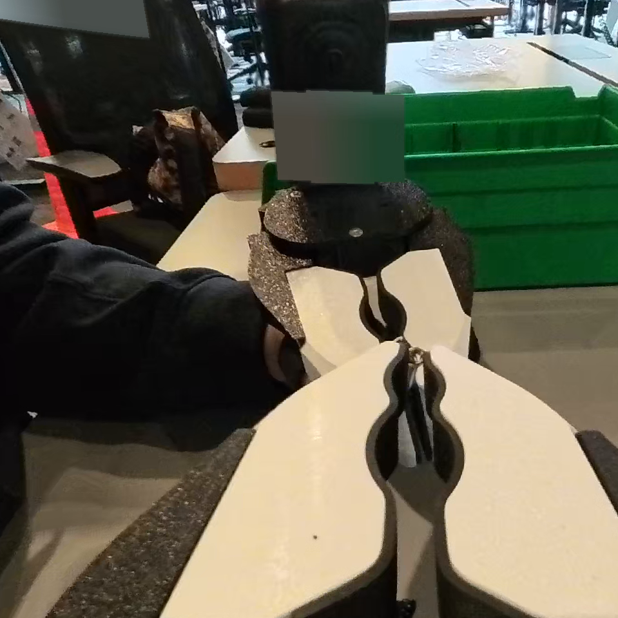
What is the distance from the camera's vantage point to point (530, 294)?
370mm

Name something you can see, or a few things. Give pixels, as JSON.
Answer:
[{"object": "nut", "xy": [417, 359]}]

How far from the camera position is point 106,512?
0.853 ft

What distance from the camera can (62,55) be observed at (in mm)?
1301

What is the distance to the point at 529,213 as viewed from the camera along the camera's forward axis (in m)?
0.34

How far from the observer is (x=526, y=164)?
12.73 inches

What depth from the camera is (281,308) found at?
0.20 metres

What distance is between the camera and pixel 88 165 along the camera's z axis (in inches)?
43.43

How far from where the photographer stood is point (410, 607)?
18.3 centimetres
